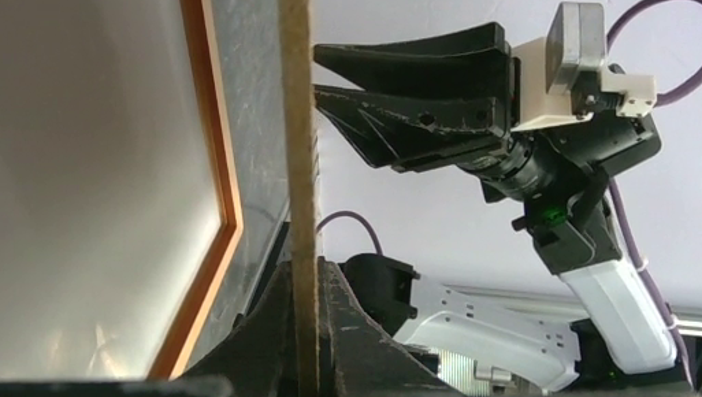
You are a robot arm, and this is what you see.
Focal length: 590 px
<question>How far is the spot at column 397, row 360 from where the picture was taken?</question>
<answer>8.6 cm.</answer>
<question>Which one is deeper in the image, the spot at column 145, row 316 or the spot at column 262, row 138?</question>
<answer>The spot at column 262, row 138.</answer>
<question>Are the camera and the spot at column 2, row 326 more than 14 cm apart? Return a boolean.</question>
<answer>True</answer>
